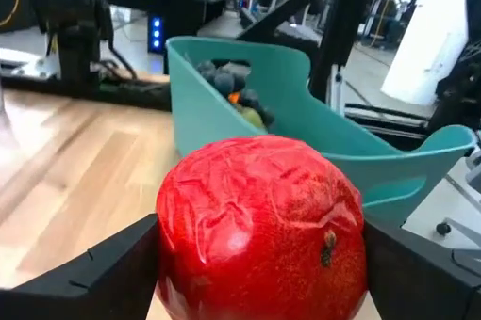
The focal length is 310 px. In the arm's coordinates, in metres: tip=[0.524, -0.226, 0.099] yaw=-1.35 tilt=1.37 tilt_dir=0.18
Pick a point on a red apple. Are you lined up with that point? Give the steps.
Red apple: pixel (262, 276)
Going straight down, the gripper lands at: (261, 224)
Offset right in the image ≈ -0.005 m
Offset up in the image ≈ -0.033 m
Image right, in the arm's axes = (cos(yaw), sin(yaw)) = (cos(-1.35), sin(-1.35)) = (0.219, -0.976)
Image up, in the arm's axes = (-sin(yaw), cos(yaw)) = (0.976, 0.219)
Move = offset right × image right + offset up × image up = -0.005 × (0.219, -0.976) + (-0.033) × (0.976, 0.219) = (-0.033, -0.002) m
New position = tip + move = (0.524, -0.226) + (-0.033, -0.002) = (0.491, -0.228) m
Length of the move = √((-0.033)² + (-0.002)²) = 0.033 m
Lined up (within 0.02 m)? 0.033 ≥ 0.02, so no
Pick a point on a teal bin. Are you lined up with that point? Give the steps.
Teal bin: pixel (394, 176)
Going straight down, the gripper lands at: (261, 224)
Offset right in the image ≈ 0.085 m
Offset up in the image ≈ 0.064 m
Image right, in the arm's axes = (cos(yaw), sin(yaw)) = (cos(-1.35), sin(-1.35)) = (0.219, -0.976)
Image up, in the arm's axes = (-sin(yaw), cos(yaw)) = (0.976, 0.219)
Move = offset right × image right + offset up × image up = 0.085 × (0.219, -0.976) + 0.064 × (0.976, 0.219) = (0.081, -0.069) m
New position = tip + move = (0.524, -0.226) + (0.081, -0.069) = (0.605, -0.295) m
Length of the move = √(0.081² + (-0.069)²) = 0.106 m
Lined up (within 0.02 m)? 0.106 ≥ 0.02, so no
